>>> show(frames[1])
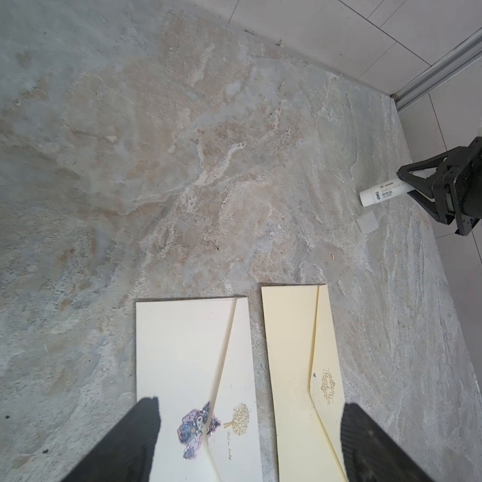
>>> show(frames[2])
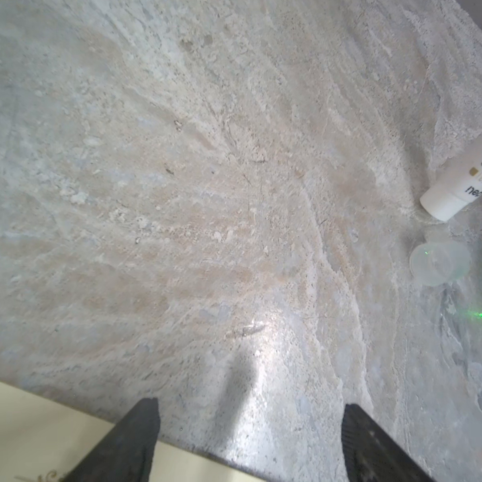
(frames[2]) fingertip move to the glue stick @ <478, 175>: right by 14.3 cm / up by 5.5 cm / forward by 10.6 cm
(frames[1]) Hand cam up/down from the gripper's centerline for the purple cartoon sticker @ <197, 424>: down
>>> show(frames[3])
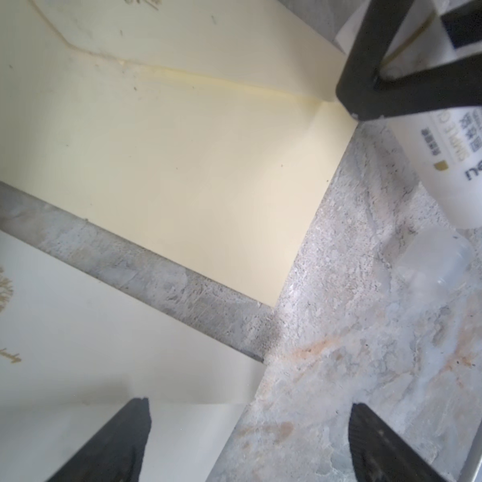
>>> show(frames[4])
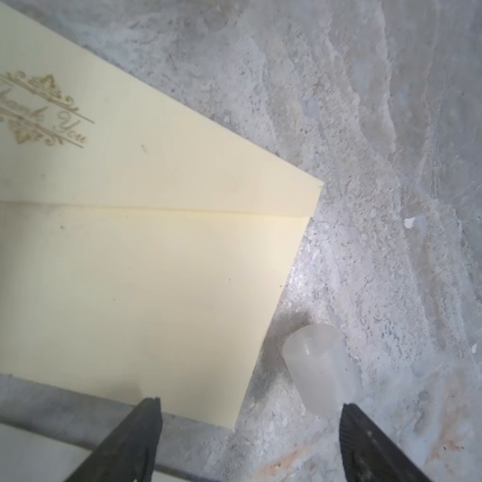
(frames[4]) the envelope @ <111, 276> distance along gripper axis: 2.8 cm
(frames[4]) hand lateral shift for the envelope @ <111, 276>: left by 5.2 cm
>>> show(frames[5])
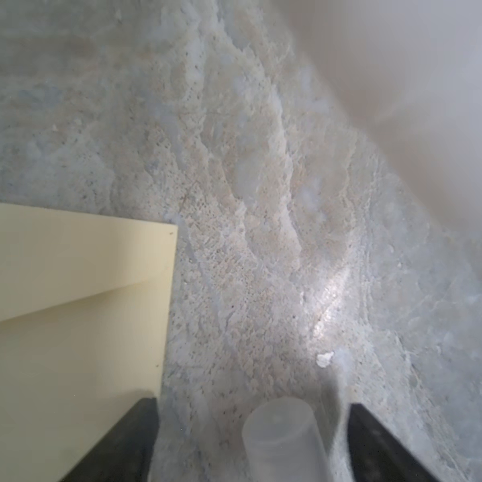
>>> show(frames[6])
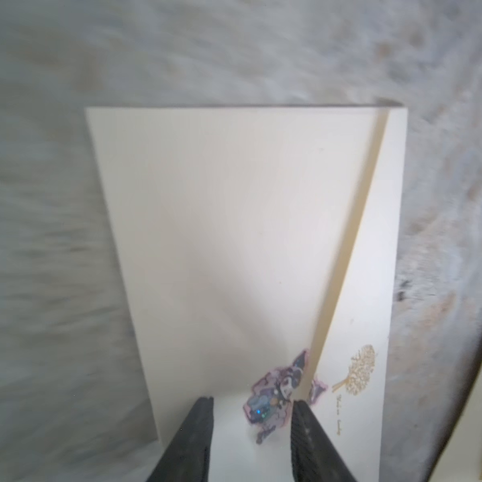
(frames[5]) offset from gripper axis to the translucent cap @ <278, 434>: right by 1.1 cm / down by 1.1 cm
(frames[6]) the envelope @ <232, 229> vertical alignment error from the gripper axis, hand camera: up by 5.6 cm
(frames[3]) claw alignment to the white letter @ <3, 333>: left by 9.4 cm / up by 1.6 cm
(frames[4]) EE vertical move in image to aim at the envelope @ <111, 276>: up
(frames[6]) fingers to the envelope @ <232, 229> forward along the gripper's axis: 2.0 cm
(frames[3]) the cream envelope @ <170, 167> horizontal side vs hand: left
